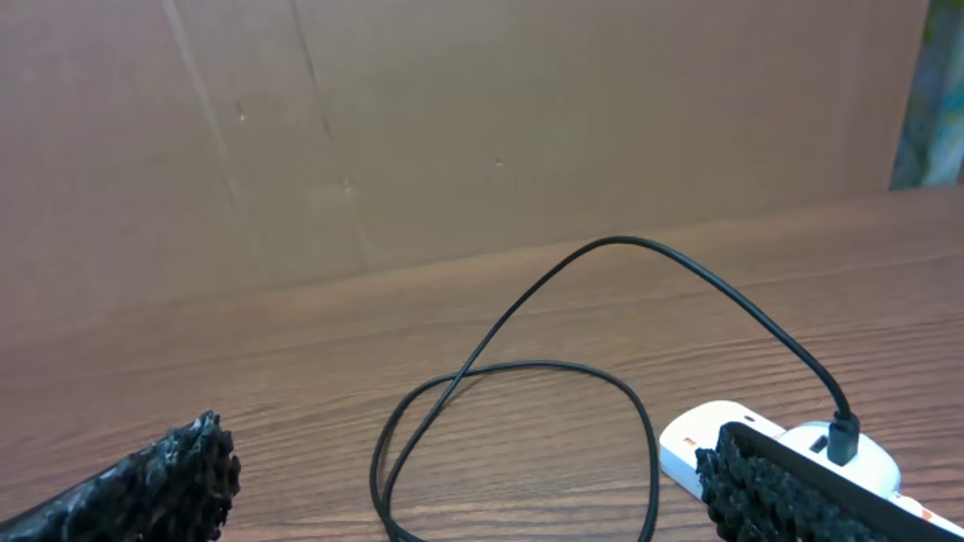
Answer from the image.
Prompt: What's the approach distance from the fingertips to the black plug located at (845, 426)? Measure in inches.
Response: Approximately 3.8 inches

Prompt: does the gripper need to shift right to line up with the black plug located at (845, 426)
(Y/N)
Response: Y

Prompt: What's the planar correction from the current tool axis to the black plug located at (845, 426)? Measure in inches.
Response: Right by 6.5 inches, down by 3.3 inches

